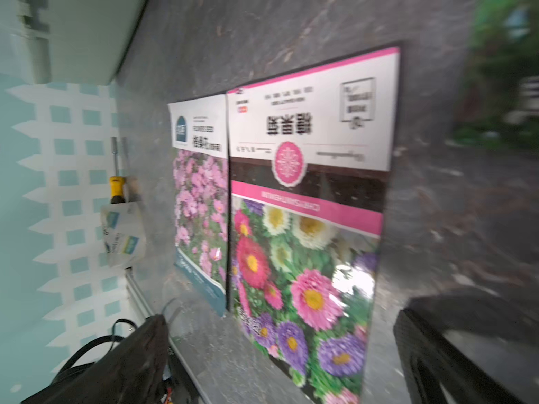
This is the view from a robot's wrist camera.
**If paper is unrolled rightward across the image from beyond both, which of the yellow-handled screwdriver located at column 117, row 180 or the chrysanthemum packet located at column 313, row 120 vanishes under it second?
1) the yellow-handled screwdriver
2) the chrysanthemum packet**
2

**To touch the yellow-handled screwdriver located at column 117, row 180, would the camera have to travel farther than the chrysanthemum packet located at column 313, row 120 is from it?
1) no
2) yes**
2

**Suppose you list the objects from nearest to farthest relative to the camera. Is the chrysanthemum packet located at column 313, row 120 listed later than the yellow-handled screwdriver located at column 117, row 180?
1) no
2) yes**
1

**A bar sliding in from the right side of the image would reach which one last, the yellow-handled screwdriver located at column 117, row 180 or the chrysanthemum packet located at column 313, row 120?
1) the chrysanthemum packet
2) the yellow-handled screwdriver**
2

